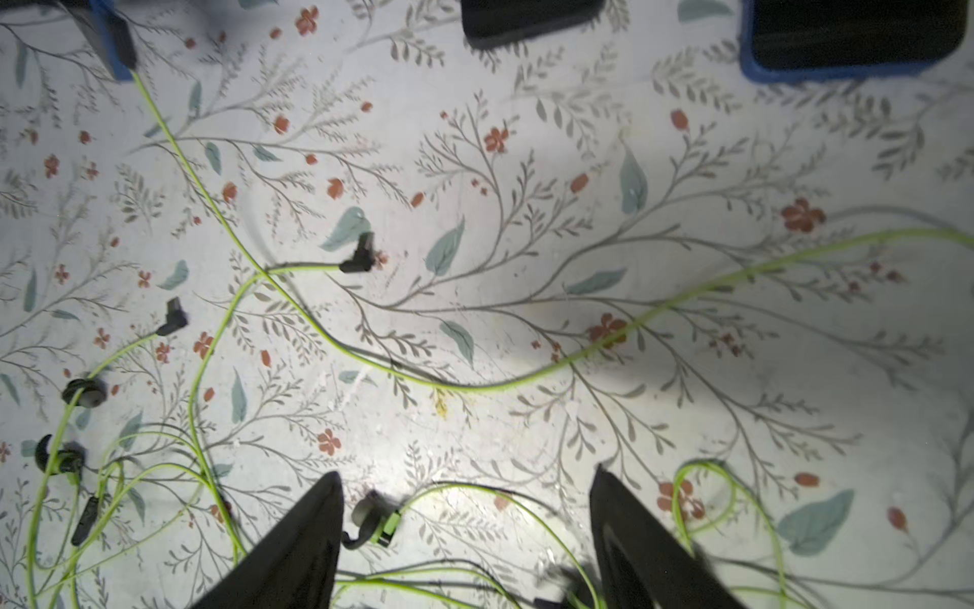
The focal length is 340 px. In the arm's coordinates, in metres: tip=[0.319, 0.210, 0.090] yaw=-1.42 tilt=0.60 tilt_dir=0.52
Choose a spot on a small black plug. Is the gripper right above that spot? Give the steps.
Small black plug: at (177, 320)
Going straight down, the gripper lands at: (511, 422)
Offset right in the picture: about -0.211 m
Offset up in the picture: about 0.046 m
Picture right, in the arm's axes = (cos(yaw), sin(yaw)) = (cos(-1.42), sin(-1.42)) = (0.150, -0.989)
Picture up, in the arm's axes = (-sin(yaw), cos(yaw)) = (0.989, 0.150)
Move = offset right * picture right + offset up * picture up = -0.211 * (0.150, -0.989) + 0.046 * (0.989, 0.150) = (0.014, 0.216) m
New position = tip + move = (0.319, 0.210) + (0.014, 0.216) = (0.333, 0.426) m
Length of the move = sqrt(0.014^2 + 0.216^2) = 0.216 m
Lined up (within 0.02 m)? 0.216 >= 0.02, so no
